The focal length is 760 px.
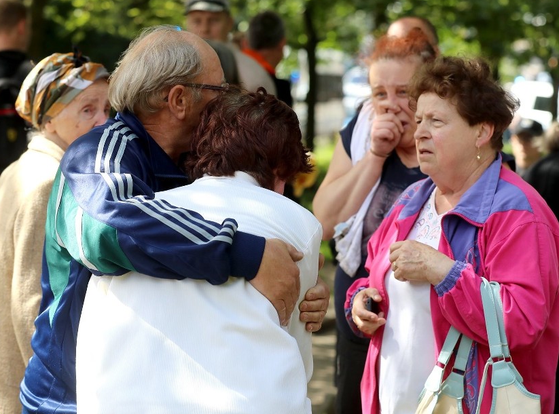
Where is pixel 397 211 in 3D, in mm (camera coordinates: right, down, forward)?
(479, 18, 3071)

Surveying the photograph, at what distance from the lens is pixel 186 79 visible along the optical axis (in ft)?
7.79

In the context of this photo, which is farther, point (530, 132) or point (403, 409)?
point (530, 132)

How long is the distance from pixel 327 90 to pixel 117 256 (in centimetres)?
3330

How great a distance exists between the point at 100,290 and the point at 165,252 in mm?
260

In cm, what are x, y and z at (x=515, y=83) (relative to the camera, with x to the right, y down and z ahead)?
(719, -377, 2300)

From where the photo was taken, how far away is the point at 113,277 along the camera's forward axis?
203cm

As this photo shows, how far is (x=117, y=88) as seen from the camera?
2.41 metres

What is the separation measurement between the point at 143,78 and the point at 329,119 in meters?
27.1

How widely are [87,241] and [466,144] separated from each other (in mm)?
1472

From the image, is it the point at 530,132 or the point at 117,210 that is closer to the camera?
the point at 117,210

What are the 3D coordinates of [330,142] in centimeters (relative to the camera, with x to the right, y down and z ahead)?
(150, -189, 2235)

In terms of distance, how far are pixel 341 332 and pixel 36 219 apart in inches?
59.5

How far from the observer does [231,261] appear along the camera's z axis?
194cm

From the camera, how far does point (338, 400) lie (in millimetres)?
3647

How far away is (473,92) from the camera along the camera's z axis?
9.18 feet

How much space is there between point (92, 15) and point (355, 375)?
31.6ft

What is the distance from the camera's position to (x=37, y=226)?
2.94 meters

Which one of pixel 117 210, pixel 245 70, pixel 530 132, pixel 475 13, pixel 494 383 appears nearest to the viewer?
pixel 117 210

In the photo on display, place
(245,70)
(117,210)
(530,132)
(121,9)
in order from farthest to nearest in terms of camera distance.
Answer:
(121,9) → (530,132) → (245,70) → (117,210)

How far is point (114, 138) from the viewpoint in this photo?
89.4 inches

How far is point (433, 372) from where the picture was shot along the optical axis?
8.73ft

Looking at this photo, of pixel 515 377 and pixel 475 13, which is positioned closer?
pixel 515 377
